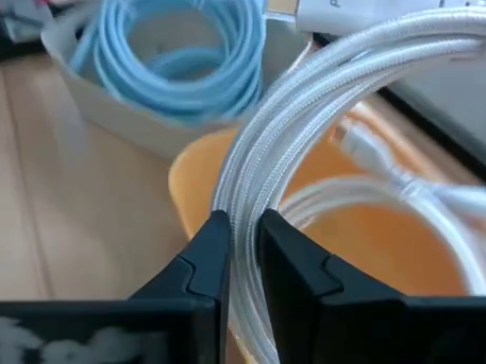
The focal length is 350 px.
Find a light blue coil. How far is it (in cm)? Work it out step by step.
Location: (211, 99)
Endpoints: (85, 29), (260, 68)
Apparent size = sqrt((260 - 85)**2 + (68 - 29)**2) = 179 px
Actual size ~ 15.7 cm
Distance = focal length * actual size / apparent size = 350 * 15.7 / 179 = 30.7 cm
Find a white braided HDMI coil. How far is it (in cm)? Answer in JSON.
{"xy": [435, 36], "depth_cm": 9.4}
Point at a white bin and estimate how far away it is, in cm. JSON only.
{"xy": [166, 33], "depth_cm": 32.6}
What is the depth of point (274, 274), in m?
0.09
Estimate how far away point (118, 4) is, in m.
0.29
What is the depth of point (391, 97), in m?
0.37
